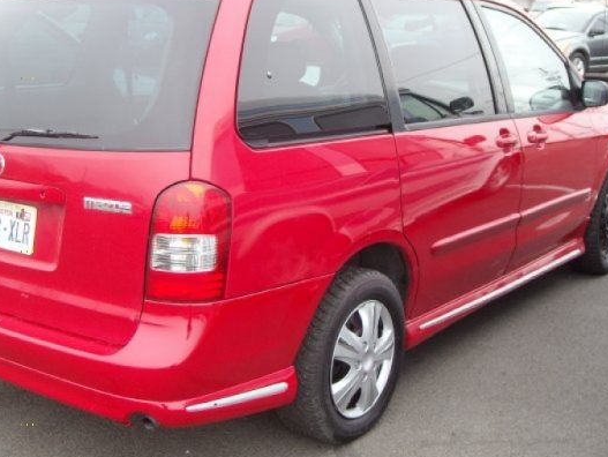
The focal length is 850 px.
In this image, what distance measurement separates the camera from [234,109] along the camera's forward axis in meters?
2.81

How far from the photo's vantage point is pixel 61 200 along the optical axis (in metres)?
2.80

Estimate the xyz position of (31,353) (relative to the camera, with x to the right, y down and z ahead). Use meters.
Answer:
(-0.93, 0.43, 2.89)

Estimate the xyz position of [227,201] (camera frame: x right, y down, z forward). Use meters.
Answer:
(-0.24, -0.09, 2.71)

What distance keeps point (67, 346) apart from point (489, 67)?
2562 millimetres

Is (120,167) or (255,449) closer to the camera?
(120,167)

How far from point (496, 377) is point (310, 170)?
66.8 inches

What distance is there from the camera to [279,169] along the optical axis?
9.52ft

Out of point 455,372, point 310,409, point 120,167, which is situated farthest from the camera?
point 455,372

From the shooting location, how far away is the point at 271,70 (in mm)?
3013

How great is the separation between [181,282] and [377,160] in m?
1.03

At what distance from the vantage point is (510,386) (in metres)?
4.06

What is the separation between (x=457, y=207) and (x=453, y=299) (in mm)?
514

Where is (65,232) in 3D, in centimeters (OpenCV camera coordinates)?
(-80, 1, 282)

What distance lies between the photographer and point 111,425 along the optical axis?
11.8ft

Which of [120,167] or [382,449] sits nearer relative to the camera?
[120,167]

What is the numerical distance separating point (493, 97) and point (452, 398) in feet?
4.87

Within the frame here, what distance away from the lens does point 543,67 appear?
4.90 meters

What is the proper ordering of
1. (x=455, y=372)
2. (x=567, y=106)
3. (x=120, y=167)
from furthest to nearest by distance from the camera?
1. (x=567, y=106)
2. (x=455, y=372)
3. (x=120, y=167)

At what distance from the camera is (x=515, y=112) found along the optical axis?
4.41 m

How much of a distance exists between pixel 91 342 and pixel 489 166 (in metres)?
2.13

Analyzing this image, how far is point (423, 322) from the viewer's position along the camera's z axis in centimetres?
387

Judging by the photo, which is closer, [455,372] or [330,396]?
[330,396]
